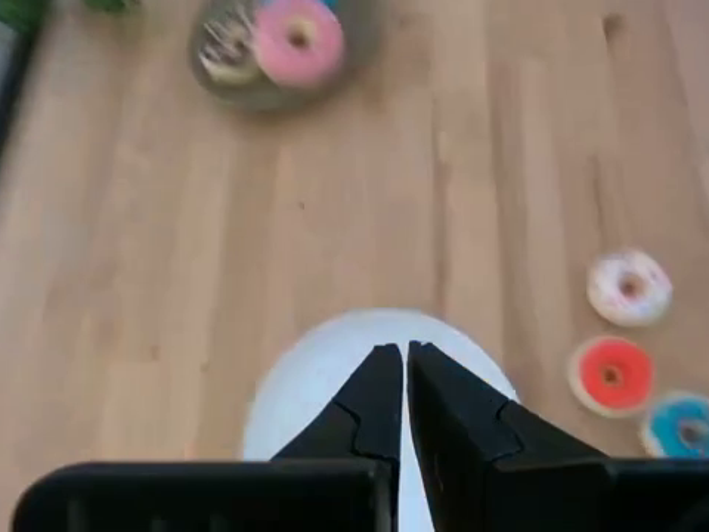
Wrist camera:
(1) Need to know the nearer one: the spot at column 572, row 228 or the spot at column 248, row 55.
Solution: The spot at column 572, row 228
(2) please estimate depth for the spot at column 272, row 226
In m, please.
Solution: About 0.416 meters
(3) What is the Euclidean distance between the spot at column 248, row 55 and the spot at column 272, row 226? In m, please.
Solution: About 0.162 meters
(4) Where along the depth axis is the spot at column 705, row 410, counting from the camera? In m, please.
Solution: About 0.284 meters
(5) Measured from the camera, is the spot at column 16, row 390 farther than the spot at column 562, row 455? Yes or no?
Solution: Yes
